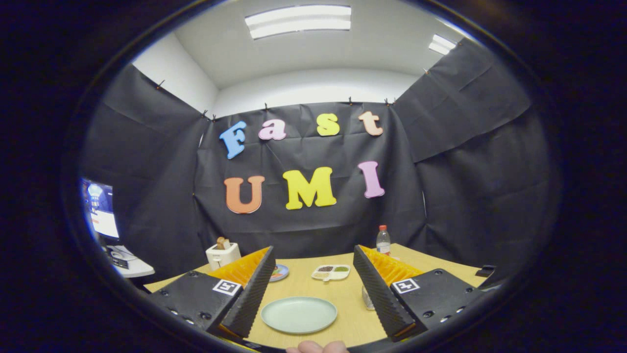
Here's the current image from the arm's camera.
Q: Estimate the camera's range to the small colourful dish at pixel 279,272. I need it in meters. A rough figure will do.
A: It's about 0.60 m away.
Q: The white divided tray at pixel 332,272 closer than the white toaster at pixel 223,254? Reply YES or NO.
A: NO
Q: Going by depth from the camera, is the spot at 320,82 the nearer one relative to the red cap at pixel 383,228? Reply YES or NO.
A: NO
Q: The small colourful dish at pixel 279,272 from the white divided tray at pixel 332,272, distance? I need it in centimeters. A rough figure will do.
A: Roughly 24 cm in a straight line.
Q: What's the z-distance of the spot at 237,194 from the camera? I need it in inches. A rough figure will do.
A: Looks like 41 in.
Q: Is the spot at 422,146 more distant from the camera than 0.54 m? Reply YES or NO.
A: YES
